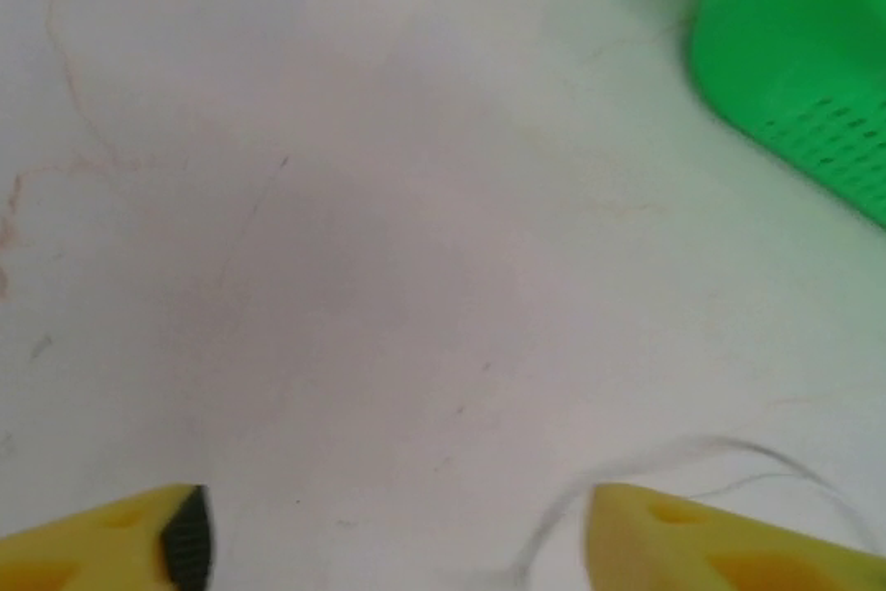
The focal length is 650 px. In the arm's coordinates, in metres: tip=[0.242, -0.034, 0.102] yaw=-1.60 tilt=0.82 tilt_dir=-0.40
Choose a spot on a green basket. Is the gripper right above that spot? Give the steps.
Green basket: pixel (801, 55)
Where the gripper would land: (279, 501)
Gap right in the picture ≈ 0.157 m
Gap up in the picture ≈ 0.138 m
Picture right, in the arm's axes = (cos(yaw), sin(yaw)) = (cos(-1.60), sin(-1.60)) = (-0.029, -1.000)
Picture up, in the arm's axes = (-sin(yaw), cos(yaw)) = (1.000, -0.029)
Move = gap right * picture right + gap up * picture up = 0.157 * (-0.029, -1.000) + 0.138 * (1.000, -0.029) = (0.133, -0.161) m
New position = tip + move = (0.242, -0.034) + (0.133, -0.161) = (0.375, -0.195) m
Length of the move = sqrt(0.133^2 + (-0.161)^2) = 0.209 m
Lined up (within 0.02 m)? 0.209 >= 0.02, so no
